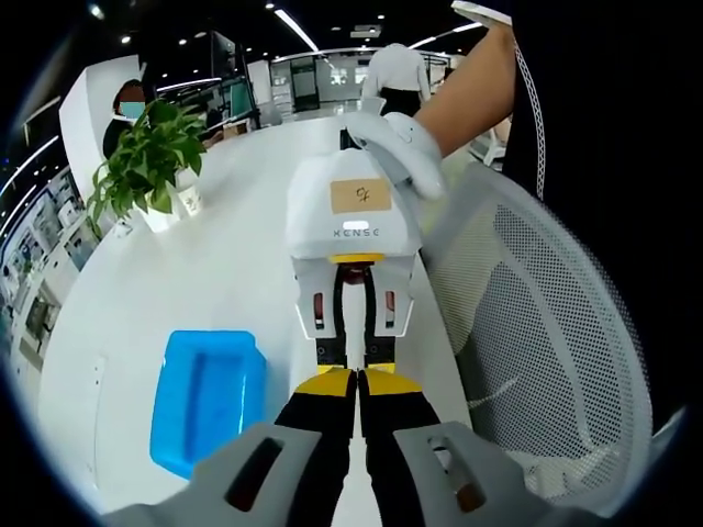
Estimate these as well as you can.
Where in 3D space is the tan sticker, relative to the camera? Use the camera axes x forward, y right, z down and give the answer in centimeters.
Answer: (9.5, -0.1, -2.9)
